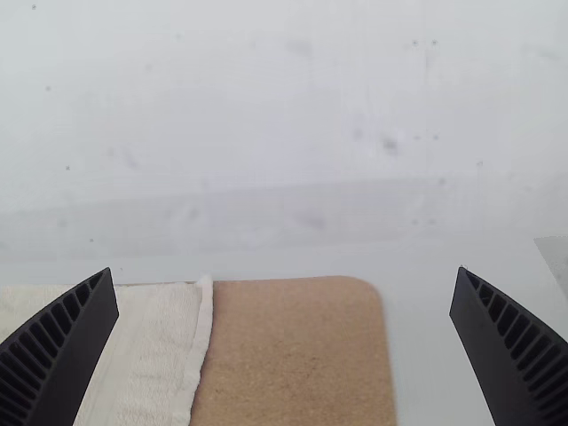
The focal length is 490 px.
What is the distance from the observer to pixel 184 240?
2.800 ft

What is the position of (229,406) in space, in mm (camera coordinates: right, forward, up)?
(-44, 333, -133)

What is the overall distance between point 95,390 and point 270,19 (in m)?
0.53

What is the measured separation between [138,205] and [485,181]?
0.59 metres

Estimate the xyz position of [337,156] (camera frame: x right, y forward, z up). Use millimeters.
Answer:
(72, 745, 103)

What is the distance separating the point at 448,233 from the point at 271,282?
1.490 feet

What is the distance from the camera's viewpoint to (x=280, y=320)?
0.41 metres

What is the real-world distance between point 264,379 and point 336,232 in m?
0.49

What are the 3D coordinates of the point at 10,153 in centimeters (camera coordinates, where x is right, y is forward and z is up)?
(-52.3, 76.2, 13.2)

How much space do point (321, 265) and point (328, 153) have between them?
30.7 cm

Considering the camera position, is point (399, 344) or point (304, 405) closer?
point (304, 405)

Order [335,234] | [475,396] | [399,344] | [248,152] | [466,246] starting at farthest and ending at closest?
[335,234]
[248,152]
[466,246]
[399,344]
[475,396]

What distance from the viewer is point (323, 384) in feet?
1.12

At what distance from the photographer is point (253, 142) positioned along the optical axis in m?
0.74

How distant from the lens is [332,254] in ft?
1.61

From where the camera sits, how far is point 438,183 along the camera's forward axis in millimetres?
755

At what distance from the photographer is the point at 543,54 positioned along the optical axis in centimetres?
61.9

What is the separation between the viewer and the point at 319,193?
2.573 feet

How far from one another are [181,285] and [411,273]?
0.725 feet

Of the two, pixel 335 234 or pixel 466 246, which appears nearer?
pixel 466 246

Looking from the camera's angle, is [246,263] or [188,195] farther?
[188,195]

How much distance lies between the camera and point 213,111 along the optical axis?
716 mm

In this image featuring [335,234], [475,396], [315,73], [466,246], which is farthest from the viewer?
[335,234]
